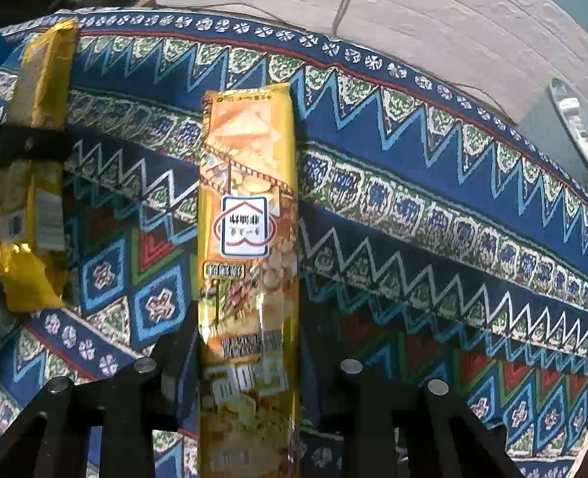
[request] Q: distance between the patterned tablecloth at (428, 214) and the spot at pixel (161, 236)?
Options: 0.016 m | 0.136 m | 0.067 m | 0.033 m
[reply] 0.136 m
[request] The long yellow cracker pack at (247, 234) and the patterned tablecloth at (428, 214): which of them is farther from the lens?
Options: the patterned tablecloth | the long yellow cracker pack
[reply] the patterned tablecloth
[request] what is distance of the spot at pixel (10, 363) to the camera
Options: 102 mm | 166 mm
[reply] 102 mm
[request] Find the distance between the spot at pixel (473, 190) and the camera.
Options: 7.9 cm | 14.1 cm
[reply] 14.1 cm
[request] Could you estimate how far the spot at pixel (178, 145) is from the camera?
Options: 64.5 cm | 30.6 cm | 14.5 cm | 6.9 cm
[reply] 14.5 cm
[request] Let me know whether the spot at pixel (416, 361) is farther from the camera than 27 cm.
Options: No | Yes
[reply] No
